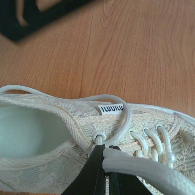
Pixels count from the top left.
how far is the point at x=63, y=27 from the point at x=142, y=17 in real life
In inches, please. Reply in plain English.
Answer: In the real scene, the point at x=142, y=17 and the point at x=63, y=27 are separated by 5 in, point to point.
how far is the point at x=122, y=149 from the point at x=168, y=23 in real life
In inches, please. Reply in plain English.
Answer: In the real scene, the point at x=168, y=23 and the point at x=122, y=149 are separated by 10 in, point to point.
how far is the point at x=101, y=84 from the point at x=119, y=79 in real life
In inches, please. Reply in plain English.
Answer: In the real scene, the point at x=119, y=79 and the point at x=101, y=84 are separated by 1 in, point to point.
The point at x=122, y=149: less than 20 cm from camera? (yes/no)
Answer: Yes.
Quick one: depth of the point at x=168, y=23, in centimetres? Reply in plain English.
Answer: From the viewpoint of this photo, the point at x=168, y=23 is 27 cm away.
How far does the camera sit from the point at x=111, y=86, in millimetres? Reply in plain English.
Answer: The point at x=111, y=86 has a depth from the camera of 206 mm.
